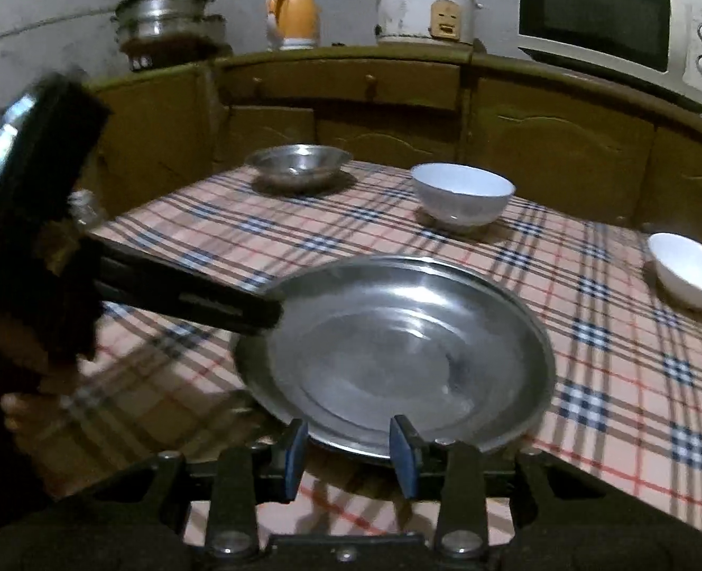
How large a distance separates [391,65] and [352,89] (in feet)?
0.373

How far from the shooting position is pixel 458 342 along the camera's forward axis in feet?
0.923

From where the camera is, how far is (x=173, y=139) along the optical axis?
1107 mm

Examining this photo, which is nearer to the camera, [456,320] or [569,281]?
[456,320]

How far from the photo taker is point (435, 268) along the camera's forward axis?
1.046ft

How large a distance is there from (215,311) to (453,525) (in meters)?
0.139

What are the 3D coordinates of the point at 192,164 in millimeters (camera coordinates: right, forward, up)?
(-507, 1164, 403)

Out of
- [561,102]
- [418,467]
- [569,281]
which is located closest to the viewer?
[418,467]

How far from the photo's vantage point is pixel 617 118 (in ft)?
1.847

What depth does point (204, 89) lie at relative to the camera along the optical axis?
1.057 m

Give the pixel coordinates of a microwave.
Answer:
(618,28)

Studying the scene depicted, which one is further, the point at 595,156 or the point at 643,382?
the point at 595,156

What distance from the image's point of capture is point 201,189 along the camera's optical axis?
1.954 ft

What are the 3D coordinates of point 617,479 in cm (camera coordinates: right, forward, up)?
(16.9, 18.2, -11.4)

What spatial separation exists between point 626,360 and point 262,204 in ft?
1.590

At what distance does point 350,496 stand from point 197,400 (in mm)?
120

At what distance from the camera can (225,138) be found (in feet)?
3.713

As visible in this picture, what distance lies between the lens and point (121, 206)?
3.845 ft
